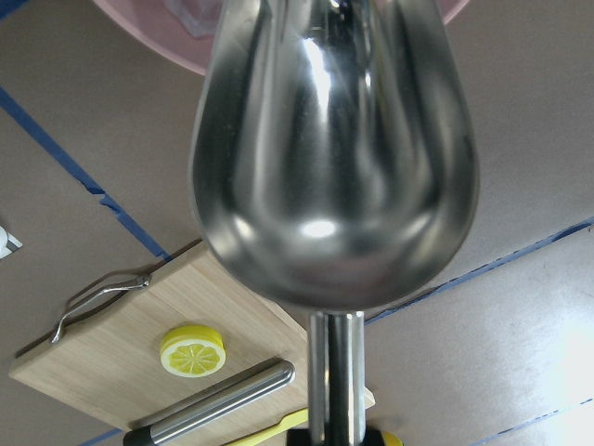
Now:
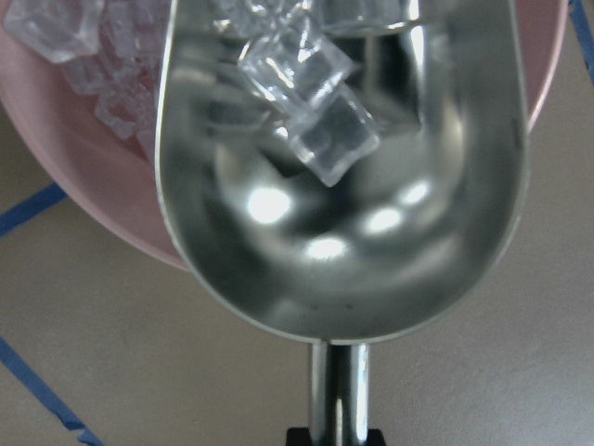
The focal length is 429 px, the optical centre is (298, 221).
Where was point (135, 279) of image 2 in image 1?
[138, 65]
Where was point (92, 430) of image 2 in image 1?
[111, 196]
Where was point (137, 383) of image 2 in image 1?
[147, 160]
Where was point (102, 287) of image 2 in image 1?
[109, 70]
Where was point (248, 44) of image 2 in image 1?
out of view
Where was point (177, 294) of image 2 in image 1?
[178, 82]
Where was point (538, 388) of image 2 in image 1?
[487, 194]
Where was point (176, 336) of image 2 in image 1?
[178, 122]
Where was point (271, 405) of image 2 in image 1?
hidden
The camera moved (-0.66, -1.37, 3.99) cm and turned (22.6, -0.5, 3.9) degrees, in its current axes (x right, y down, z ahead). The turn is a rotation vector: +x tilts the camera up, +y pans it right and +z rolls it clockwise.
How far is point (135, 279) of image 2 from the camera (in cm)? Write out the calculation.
In image 1: (138, 65)
Lens distortion: small
Without the rotation = (138, 65) rotated by (-22.6, 0.5, -3.9) degrees = (147, 251)
Shift in y = 251 − 279 = -28 px
Pixels from centre = 251 − 221 = 30 px
Depth = (focal length × move down − pixels from centre × move ahead) / shift = (429 × (-1.37) − 30 × 3.99) / (-28) = (-587.73 − 119.7) / (-28) = -707.43 / (-28) = 25.3 cm
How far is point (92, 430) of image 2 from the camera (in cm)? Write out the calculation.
In image 1: (111, 196)
Lens distortion: small
Without the rotation = (111, 196) rotated by (-22.6, 0.5, -3.9) degrees = (108, 385)
Shift in y = 385 − 430 = -45 px
Pixels from centre = 385 − 221 = 164 px
Depth = (focal length × move down − pixels from centre × move ahead) / shift = (429 × (-1.37) − 164 × 3.99) / (-45) = (-587.73 − 654.36) / (-45) = -1242.09 / (-45) = 27.6 cm
